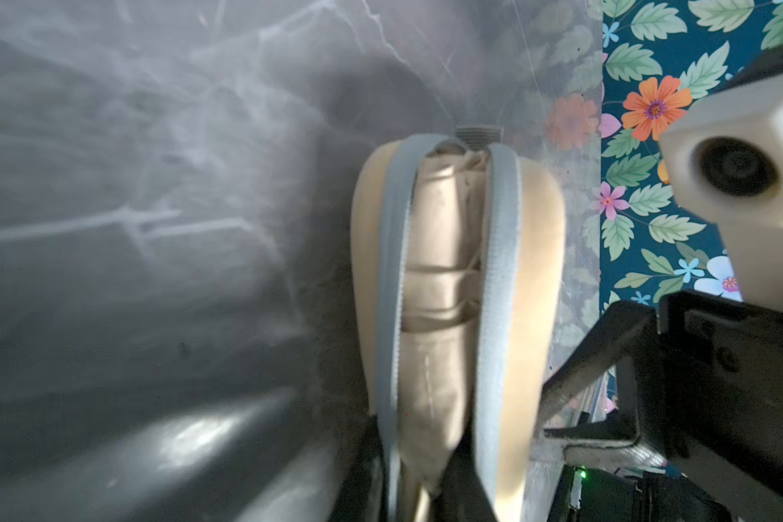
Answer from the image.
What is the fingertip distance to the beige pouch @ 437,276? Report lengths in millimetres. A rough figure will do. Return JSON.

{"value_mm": 49}

